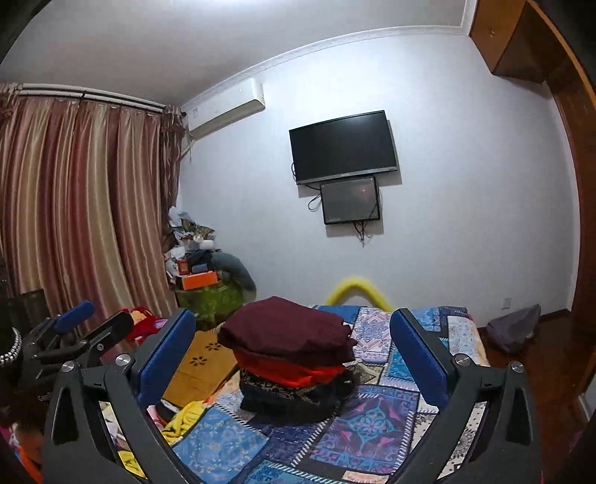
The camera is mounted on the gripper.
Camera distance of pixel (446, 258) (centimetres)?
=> 132.5 cm, roughly.
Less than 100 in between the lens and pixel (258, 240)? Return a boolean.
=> true
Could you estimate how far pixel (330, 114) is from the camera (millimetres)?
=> Around 1496 mm.
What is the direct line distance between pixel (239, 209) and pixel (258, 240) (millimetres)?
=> About 324 mm, straight-line.
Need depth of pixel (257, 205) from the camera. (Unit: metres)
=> The depth is 1.867 m.
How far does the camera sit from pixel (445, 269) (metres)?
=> It's about 1.335 m away.
